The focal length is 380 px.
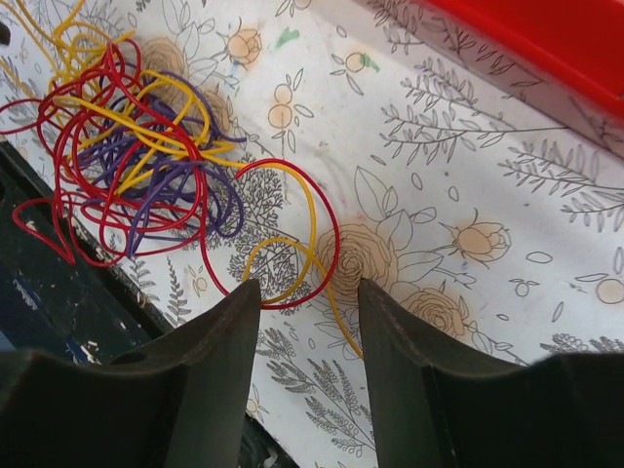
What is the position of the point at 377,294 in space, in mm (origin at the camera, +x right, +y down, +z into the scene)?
(21, 18, 121)

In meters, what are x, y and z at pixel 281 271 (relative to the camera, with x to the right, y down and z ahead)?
(-0.016, 0.017, 0.193)

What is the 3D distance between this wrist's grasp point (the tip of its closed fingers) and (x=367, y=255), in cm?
3.7

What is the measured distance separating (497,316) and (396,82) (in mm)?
104

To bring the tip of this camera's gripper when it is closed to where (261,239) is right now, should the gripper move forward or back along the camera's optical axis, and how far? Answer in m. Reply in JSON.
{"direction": "forward", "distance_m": 0.045}

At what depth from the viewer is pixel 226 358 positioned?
86mm

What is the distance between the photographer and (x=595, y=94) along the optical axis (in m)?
0.10

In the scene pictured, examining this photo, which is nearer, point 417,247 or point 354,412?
point 417,247

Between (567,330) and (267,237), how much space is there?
0.13 meters

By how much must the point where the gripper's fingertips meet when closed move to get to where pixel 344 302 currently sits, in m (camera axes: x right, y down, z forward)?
(0.017, 0.011, 0.031)

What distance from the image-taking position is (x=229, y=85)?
0.19 m

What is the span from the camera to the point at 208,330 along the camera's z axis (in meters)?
0.09

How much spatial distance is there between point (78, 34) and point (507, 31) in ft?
0.78

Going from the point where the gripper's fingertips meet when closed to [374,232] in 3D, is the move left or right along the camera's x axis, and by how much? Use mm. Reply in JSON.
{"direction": "right", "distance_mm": 29}

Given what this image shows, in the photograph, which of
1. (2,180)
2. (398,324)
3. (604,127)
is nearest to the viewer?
(398,324)

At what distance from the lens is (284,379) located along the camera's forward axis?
20.2cm

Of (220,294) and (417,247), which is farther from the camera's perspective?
(220,294)

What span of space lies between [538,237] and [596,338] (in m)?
0.04

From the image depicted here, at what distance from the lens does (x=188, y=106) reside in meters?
0.18

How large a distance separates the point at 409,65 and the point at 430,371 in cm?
13.1

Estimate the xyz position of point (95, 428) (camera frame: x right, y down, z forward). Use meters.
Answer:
(-0.024, 0.021, 0.041)

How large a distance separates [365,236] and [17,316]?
11.66 inches

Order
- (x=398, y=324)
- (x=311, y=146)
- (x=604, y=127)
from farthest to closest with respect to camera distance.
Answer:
(x=311, y=146)
(x=604, y=127)
(x=398, y=324)

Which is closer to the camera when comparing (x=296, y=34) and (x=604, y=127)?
(x=604, y=127)

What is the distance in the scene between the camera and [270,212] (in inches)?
7.48

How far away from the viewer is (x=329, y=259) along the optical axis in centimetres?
18.1

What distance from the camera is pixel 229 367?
8.9 centimetres
